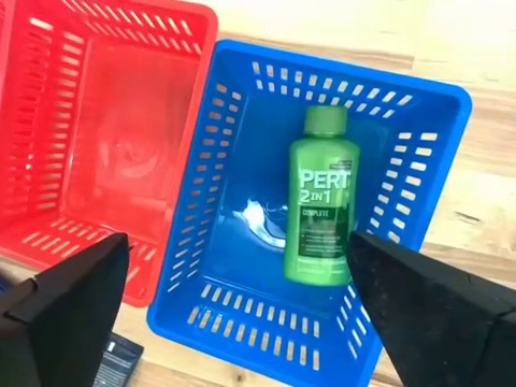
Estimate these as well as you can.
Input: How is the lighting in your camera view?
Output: Bright, with some glare.
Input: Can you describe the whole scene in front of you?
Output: Two plastic baskets with slotted sides, one red and one blue, sit side by side on a light wooden surface. The red one is empty, and the blue one holds a green Pert 2 in 1 bottle. Dark gripper fingers reach in from the lower left and lower right, and part of a dark device shows near the bottom left.
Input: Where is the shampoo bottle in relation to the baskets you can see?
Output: The bottle is lying in the blue basket, which is next to the red one.
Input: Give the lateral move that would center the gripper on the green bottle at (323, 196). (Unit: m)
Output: right by 0.047m
